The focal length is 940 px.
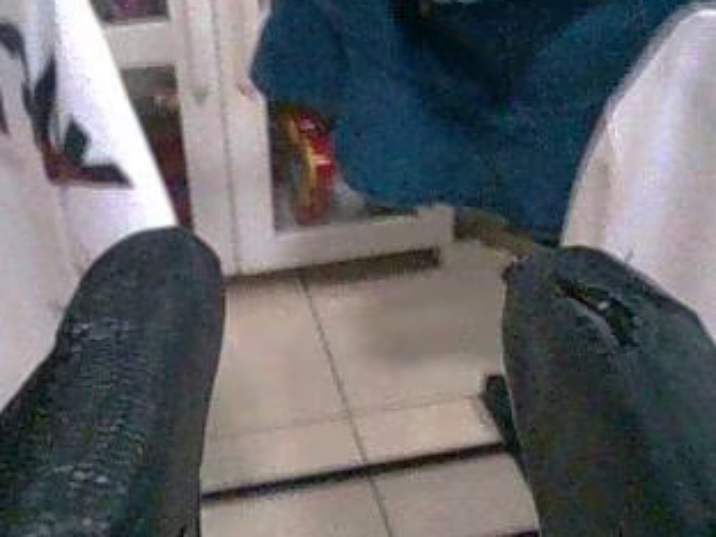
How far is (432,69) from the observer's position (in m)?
0.83

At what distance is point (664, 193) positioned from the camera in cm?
42.9

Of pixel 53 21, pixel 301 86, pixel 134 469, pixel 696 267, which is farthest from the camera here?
pixel 301 86

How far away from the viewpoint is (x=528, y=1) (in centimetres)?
73.1

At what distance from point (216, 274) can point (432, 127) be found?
77.8 centimetres

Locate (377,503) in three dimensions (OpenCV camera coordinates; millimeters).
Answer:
(21, 290, 1183)

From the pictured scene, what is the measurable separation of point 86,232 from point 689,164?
0.42m

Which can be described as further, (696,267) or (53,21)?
(53,21)

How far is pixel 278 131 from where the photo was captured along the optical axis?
135.8 cm

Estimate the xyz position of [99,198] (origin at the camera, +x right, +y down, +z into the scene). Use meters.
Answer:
(-0.180, -0.048, 0.638)

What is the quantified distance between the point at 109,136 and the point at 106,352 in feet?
1.86

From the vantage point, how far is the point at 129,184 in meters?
0.62

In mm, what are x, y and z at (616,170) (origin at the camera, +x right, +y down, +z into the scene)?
(120, -46, 446)

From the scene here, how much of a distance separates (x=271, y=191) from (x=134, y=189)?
31.07 inches

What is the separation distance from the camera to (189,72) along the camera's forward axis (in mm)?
1215

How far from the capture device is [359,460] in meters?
1.24

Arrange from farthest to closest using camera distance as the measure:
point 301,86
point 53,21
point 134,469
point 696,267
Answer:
point 301,86 > point 53,21 > point 696,267 > point 134,469

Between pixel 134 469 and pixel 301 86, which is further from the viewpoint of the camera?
pixel 301 86

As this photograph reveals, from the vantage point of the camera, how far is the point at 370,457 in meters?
1.24

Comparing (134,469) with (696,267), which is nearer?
(134,469)

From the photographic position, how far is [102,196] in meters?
0.64

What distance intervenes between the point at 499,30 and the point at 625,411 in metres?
0.73

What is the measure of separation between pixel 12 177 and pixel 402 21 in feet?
1.16
